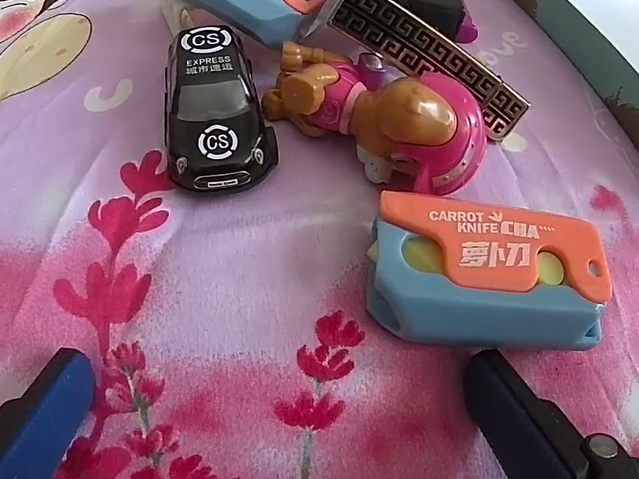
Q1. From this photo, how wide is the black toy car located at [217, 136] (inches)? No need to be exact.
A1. 1 in

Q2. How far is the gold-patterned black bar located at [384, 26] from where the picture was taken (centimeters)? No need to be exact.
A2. 14 cm

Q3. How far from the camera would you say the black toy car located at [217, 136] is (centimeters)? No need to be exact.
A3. 13 cm

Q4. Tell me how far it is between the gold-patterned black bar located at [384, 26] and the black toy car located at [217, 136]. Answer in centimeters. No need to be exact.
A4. 7 cm

